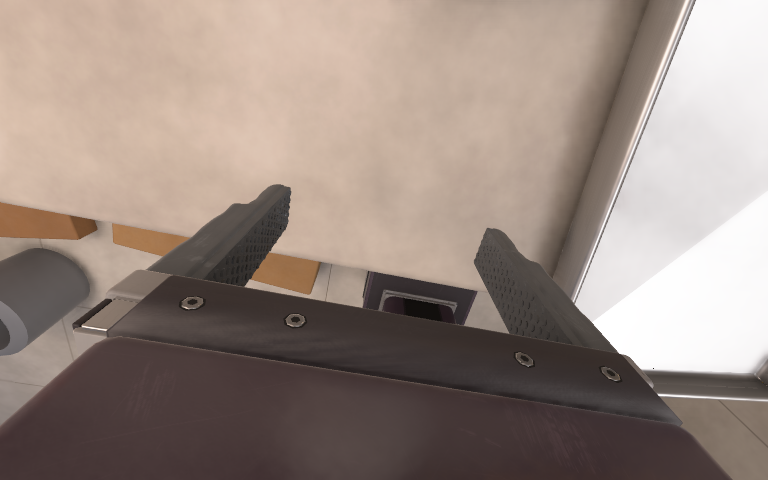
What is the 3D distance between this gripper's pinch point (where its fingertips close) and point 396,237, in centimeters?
10.1

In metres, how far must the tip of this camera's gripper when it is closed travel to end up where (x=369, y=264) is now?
0.118

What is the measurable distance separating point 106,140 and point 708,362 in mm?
597

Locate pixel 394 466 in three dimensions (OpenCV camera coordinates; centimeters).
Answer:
(0.1, 3.1, 4.5)

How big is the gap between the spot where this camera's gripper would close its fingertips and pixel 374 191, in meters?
0.089

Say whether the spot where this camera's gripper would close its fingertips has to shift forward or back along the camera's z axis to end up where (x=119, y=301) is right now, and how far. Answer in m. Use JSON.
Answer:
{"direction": "back", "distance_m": 0.110}

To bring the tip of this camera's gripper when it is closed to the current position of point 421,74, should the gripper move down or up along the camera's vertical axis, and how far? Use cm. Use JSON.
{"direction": "up", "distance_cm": 11.0}

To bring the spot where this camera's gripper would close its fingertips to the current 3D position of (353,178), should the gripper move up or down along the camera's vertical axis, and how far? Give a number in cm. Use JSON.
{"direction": "up", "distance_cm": 4.2}

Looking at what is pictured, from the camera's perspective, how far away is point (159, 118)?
243mm

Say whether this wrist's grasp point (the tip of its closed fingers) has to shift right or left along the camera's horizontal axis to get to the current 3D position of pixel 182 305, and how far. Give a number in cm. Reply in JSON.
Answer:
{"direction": "left", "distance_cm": 4.1}

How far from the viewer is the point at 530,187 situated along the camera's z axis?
0.266 metres

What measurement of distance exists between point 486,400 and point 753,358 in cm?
46.9

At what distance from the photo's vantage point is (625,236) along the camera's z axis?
0.276 meters

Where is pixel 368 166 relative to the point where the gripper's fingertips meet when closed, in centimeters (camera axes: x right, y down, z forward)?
(-1.4, -5.1, 7.3)

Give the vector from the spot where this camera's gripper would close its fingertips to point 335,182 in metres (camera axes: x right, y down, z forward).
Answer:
(-0.041, -0.039, 0.079)

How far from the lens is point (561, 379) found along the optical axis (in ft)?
0.225

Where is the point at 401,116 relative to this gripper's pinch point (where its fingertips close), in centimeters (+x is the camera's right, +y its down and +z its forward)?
(1.1, -8.5, 5.7)

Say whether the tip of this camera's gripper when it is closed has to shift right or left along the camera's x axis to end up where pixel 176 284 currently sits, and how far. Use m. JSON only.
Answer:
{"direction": "left", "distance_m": 0.046}

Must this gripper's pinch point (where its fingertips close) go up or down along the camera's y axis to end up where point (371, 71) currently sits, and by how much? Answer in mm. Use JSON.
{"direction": "up", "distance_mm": 111}

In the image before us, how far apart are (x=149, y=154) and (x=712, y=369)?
577mm
